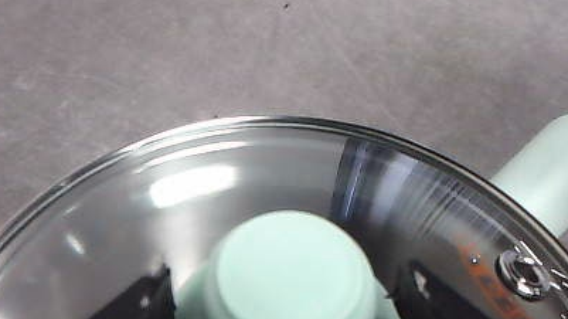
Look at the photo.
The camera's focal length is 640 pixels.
Quick sanity check: is the lid at x=155, y=203 closer than 3.7 centimeters to the end effector tips?
(1) Yes
(2) No
(2) No
